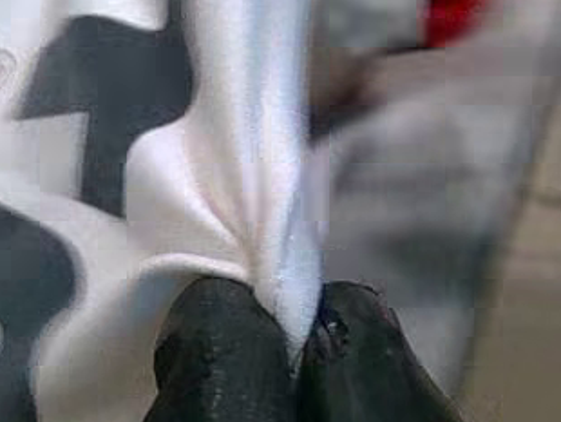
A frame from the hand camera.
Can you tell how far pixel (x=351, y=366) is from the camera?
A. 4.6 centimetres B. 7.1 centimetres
B
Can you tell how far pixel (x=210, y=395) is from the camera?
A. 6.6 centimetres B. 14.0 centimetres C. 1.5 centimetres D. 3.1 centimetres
A
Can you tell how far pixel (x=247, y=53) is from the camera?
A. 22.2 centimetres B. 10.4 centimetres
B
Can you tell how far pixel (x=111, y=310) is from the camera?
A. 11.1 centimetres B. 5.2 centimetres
A
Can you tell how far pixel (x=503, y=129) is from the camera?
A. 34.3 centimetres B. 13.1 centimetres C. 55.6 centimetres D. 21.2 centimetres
A
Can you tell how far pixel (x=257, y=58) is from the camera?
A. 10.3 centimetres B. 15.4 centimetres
A
